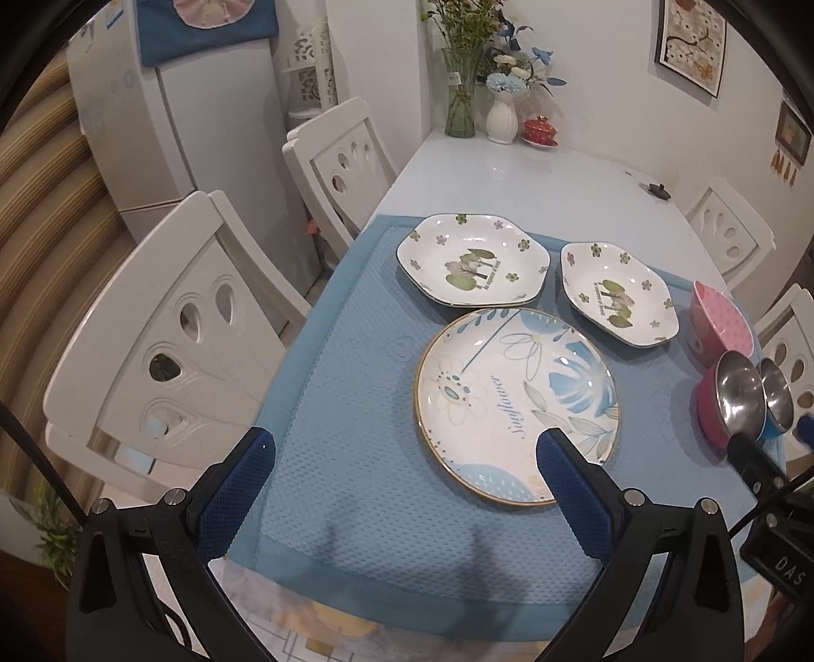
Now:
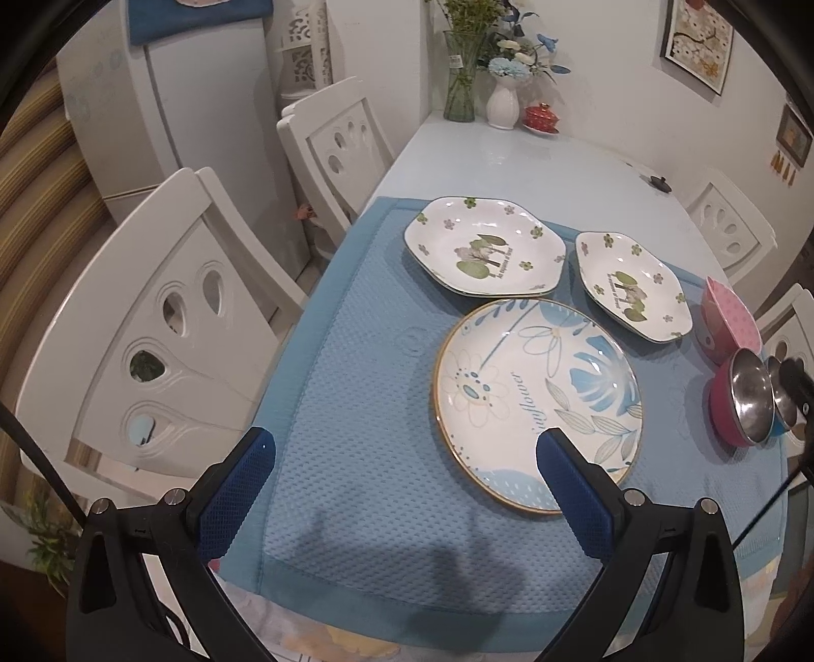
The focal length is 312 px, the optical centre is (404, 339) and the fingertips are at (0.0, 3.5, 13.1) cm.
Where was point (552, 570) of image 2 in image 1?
[529, 562]
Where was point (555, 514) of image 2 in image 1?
[526, 506]
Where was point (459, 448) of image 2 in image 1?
[435, 442]
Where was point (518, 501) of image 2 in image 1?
[489, 492]
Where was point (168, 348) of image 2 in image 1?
[184, 351]
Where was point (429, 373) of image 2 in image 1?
[413, 376]
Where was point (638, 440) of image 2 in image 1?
[614, 440]
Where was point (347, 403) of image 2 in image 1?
[340, 401]
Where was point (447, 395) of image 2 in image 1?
[427, 395]
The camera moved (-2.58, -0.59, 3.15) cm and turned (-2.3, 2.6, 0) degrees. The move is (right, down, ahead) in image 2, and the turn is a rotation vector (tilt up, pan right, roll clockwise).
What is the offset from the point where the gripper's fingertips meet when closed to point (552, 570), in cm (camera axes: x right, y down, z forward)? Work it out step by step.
Same point in image 1: (529, 562)
Lens distortion: too large to triangulate
Estimated depth ≈ 17.4 cm
Right of the camera ≈ 11.7 cm
Down from the camera ≈ 18.1 cm
Offset = (right, down, depth) − fingertips = (11.7, 18.1, 17.4) − (0.0, 3.5, 13.1) = (11.7, 14.6, 4.3) cm
Between the fingers? no
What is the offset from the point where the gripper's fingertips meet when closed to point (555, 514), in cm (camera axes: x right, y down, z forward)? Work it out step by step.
Same point in image 1: (526, 506)
Lens distortion: too large to triangulate
Estimated depth ≈ 19.1 cm
Right of the camera ≈ 11.6 cm
Down from the camera ≈ 13.3 cm
Offset = (right, down, depth) − fingertips = (11.6, 13.3, 19.1) − (0.0, 3.5, 13.1) = (11.6, 9.8, 6.0) cm
Between the fingers? no
